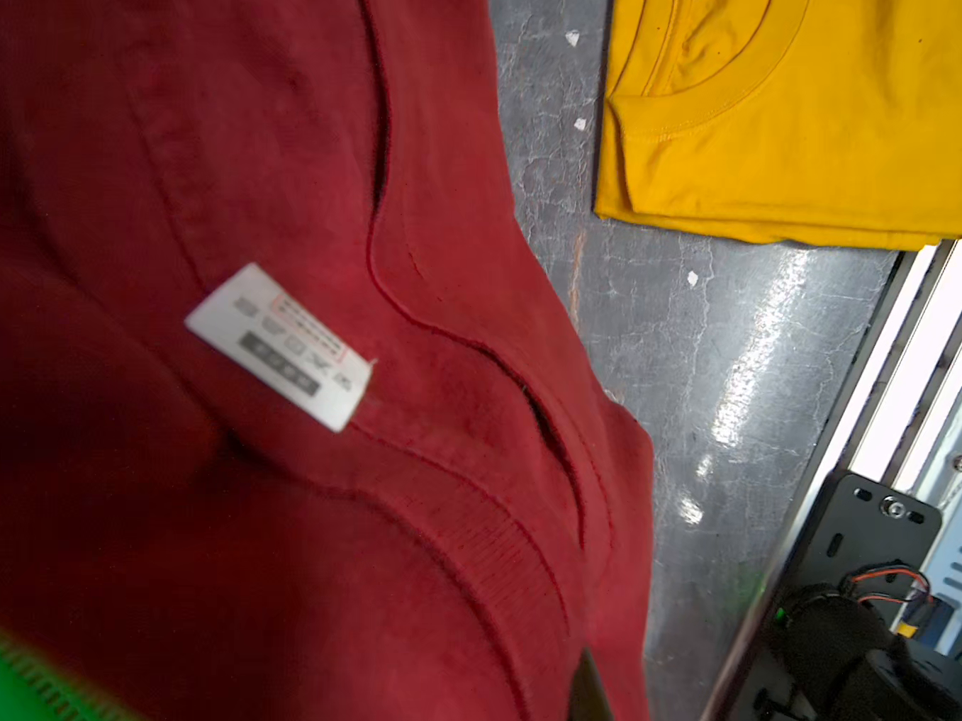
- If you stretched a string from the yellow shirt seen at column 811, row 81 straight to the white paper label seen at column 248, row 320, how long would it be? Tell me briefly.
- Around 33.0 centimetres, point to point.
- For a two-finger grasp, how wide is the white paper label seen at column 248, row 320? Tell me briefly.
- roughly 1.3 centimetres
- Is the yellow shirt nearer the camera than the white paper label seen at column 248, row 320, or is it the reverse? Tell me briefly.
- The white paper label is nearer.
